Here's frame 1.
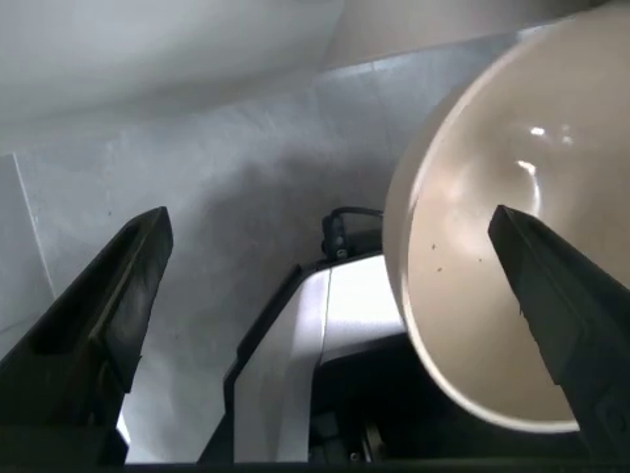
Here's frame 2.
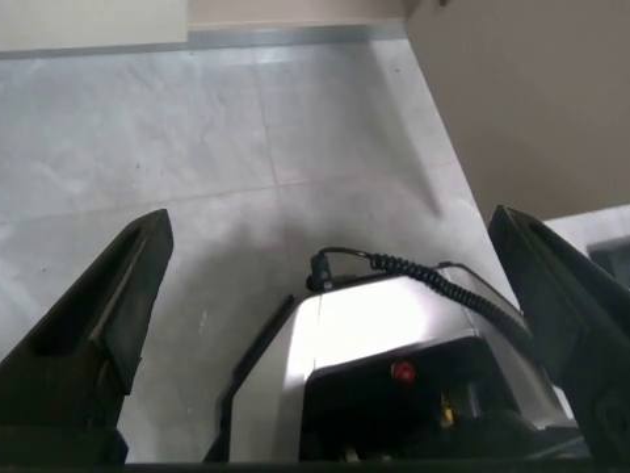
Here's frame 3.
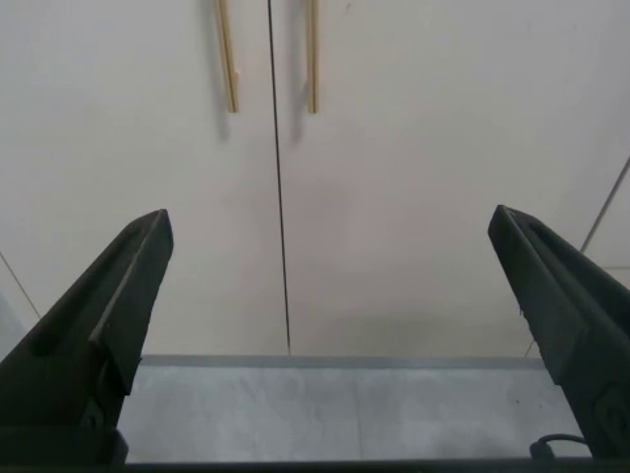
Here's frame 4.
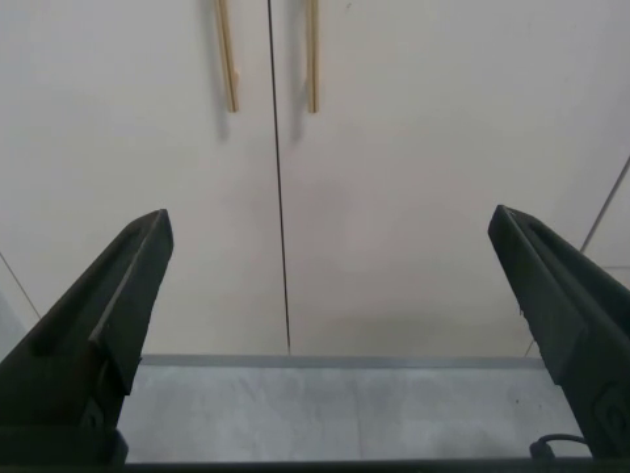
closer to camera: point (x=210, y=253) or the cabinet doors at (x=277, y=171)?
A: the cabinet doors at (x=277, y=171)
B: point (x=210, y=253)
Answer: A: the cabinet doors at (x=277, y=171)
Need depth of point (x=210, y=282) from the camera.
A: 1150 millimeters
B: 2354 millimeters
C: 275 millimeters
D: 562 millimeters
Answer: D: 562 millimeters
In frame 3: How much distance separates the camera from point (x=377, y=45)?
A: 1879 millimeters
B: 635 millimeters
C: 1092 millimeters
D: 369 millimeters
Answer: D: 369 millimeters
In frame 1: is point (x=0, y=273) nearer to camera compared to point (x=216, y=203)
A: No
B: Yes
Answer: B: Yes
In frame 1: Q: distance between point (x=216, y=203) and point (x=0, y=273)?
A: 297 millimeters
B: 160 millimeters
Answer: A: 297 millimeters
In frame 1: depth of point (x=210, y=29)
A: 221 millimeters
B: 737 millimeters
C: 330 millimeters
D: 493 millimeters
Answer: C: 330 millimeters
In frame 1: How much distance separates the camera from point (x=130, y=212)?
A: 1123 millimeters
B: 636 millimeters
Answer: B: 636 millimeters
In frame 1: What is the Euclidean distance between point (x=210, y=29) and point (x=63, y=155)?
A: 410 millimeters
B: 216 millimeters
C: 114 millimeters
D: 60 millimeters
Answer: A: 410 millimeters
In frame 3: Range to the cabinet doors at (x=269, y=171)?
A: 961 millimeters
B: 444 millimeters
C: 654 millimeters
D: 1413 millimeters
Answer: B: 444 millimeters
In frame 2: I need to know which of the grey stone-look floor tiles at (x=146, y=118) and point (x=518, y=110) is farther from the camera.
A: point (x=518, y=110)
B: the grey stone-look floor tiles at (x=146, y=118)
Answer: B: the grey stone-look floor tiles at (x=146, y=118)
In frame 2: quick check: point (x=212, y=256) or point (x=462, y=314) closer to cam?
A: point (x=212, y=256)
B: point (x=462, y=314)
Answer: B: point (x=462, y=314)
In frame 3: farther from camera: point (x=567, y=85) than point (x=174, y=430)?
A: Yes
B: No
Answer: B: No
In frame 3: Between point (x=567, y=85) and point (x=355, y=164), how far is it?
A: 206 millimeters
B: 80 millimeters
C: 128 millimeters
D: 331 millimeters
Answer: A: 206 millimeters
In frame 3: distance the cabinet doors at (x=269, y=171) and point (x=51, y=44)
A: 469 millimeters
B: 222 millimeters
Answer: B: 222 millimeters
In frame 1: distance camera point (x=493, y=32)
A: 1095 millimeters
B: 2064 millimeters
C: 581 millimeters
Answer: C: 581 millimeters
